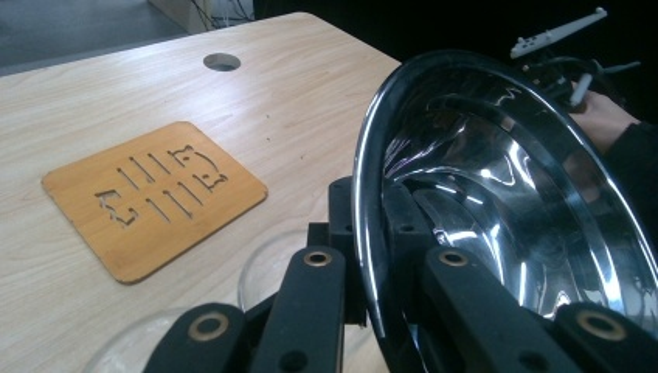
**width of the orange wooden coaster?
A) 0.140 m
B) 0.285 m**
A) 0.140 m

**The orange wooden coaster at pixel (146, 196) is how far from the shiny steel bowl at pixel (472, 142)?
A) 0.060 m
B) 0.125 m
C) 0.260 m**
C) 0.260 m

